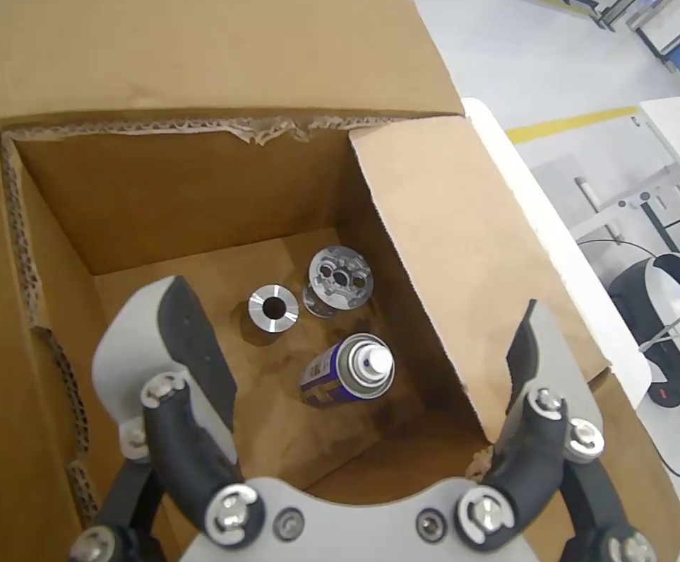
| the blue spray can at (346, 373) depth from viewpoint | 21.6 cm |
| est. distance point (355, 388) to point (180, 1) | 24.7 cm |
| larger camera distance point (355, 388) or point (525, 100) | point (525, 100) |
